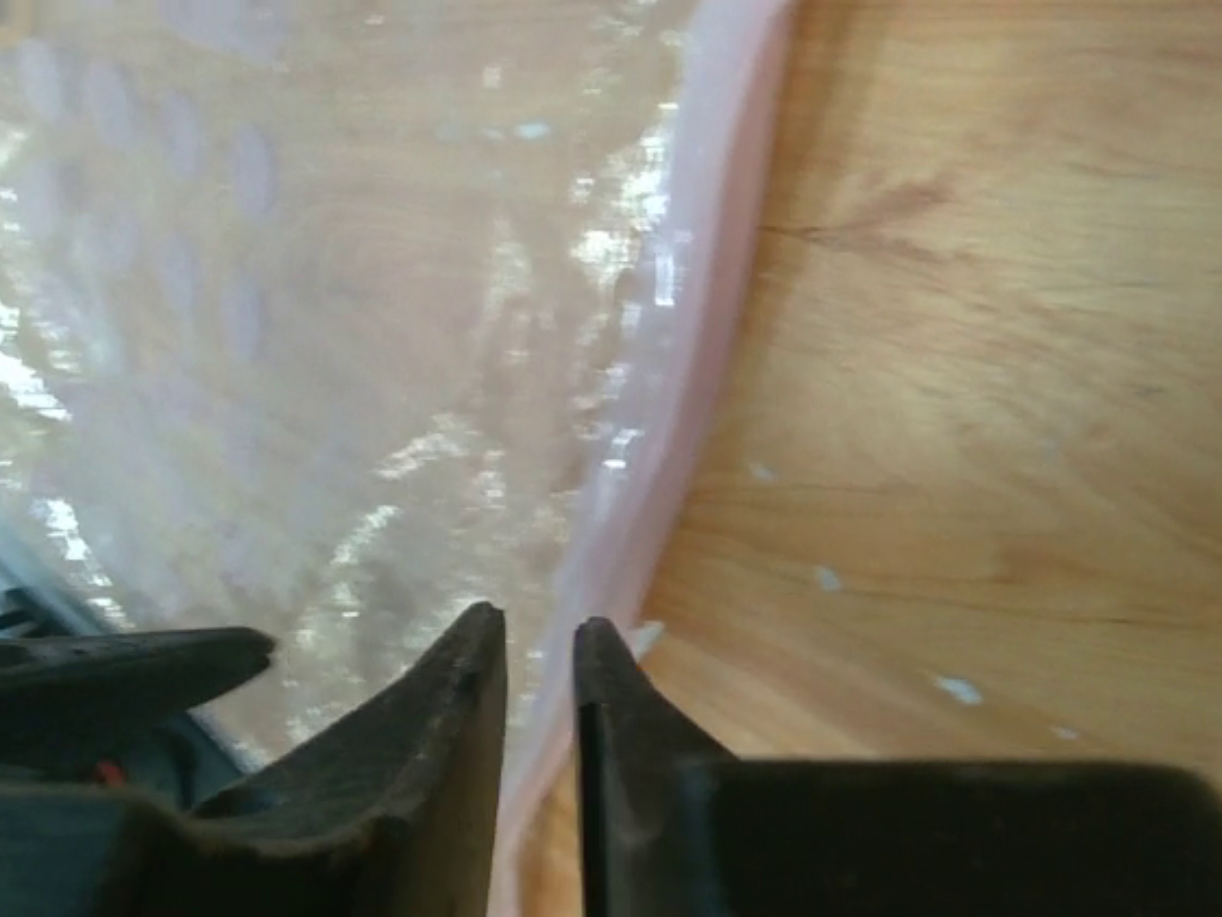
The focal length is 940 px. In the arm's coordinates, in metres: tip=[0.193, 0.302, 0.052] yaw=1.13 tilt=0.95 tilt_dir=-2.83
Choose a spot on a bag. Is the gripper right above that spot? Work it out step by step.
Bag: at (316, 249)
Spot straight below the gripper: (682, 577)
Error right in the image: about -0.115 m
Error up in the image: about 0.063 m
Image right, in the arm's axes = (cos(yaw), sin(yaw)) = (cos(1.13), sin(1.13)) = (0.427, 0.904)
Image up, in the arm's axes = (-sin(yaw), cos(yaw)) = (-0.904, 0.427)
Move = error right * image right + error up * image up = -0.115 * (0.427, 0.904) + 0.063 * (-0.904, 0.427) = (-0.106, -0.077) m
Target = tip + move = (0.193, 0.302) + (-0.106, -0.077) = (0.087, 0.225) m
Length of the move = sqrt((-0.106)^2 + (-0.077)^2) = 0.131 m
Lined up (within 0.02 m)? 0.131 >= 0.02, so no
